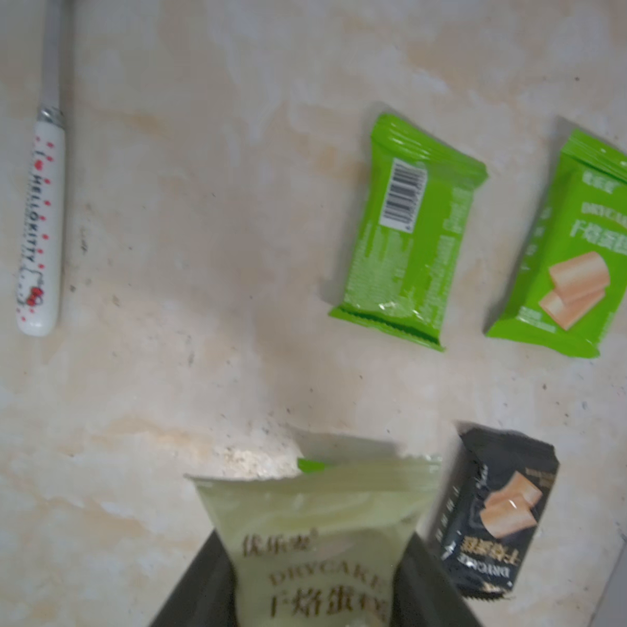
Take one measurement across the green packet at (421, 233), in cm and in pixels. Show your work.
Actual size ≈ 4.3 cm
Edges: (362, 218), (460, 243)
Apparent size = √((460 - 362)² + (243 - 218)²) = 101 px
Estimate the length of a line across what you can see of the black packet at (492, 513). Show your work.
Actual size ≈ 4.6 cm
Edges: (445, 501), (536, 526)
Apparent size = √((536 - 445)² + (526 - 501)²) = 94 px
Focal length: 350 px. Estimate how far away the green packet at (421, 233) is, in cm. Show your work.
Distance from the camera = focal length × actual size / apparent size = 350 × 4.3 / 101 = 14.9 cm
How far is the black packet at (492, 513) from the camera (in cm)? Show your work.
Distance from the camera = focal length × actual size / apparent size = 350 × 4.6 / 94 = 17.1 cm
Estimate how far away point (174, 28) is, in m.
0.144
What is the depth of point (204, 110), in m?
0.150
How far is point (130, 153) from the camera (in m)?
0.151
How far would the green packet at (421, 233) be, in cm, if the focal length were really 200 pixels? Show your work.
Distance from the camera = focal length × actual size / apparent size = 200 × 4.3 / 101 = 8.5 cm
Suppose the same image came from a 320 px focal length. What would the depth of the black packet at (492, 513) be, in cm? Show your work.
Distance from the camera = focal length × actual size / apparent size = 320 × 4.6 / 94 = 15.7 cm
